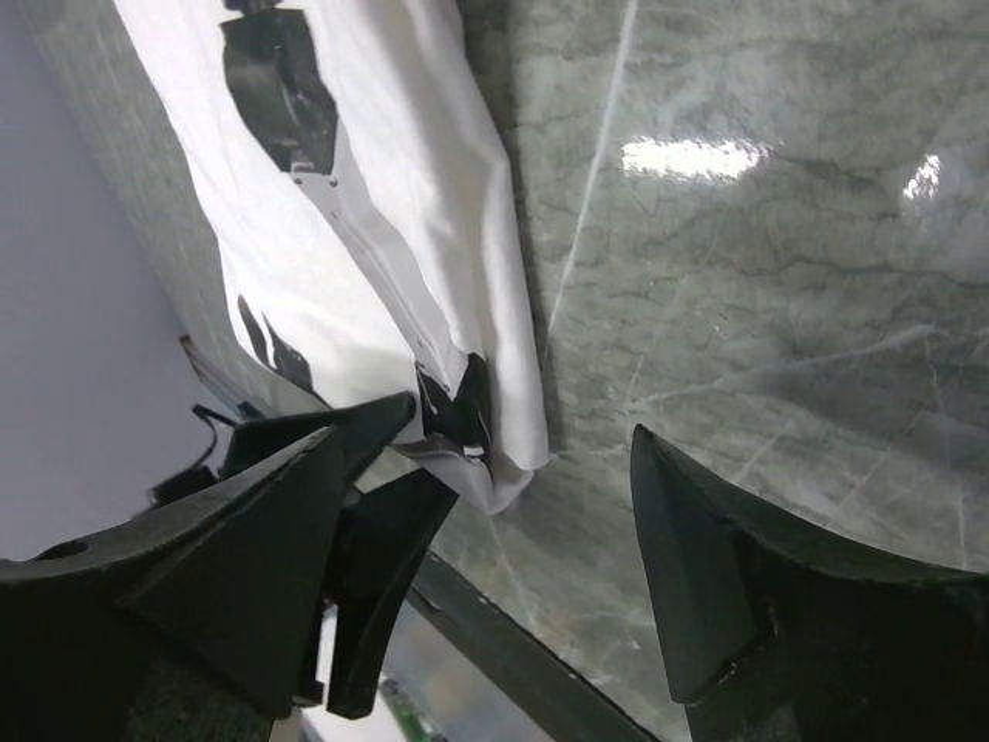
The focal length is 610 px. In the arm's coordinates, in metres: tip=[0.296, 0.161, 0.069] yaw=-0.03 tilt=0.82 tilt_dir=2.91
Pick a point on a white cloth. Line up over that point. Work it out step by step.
White cloth: pixel (430, 158)
Where the gripper would land: (633, 339)
Offset right in the picture ≈ -0.059 m
Offset up in the picture ≈ 0.044 m
Picture right, in the arm's axes = (cos(yaw), sin(yaw)) = (cos(-0.03), sin(-0.03)) = (1.000, -0.030)
Picture up, in the arm's axes = (-sin(yaw), cos(yaw)) = (0.030, 1.000)
Move = offset right × picture right + offset up × picture up = -0.059 × (1.000, -0.030) + 0.044 × (0.030, 1.000) = (-0.058, 0.046) m
Goal = tip + move = (0.296, 0.161) + (-0.058, 0.046) = (0.238, 0.207) m
Distance to move = √((-0.058)² + 0.046²) = 0.074 m
Already lined up (within 0.02 m)? 0.074 ≥ 0.02, so no
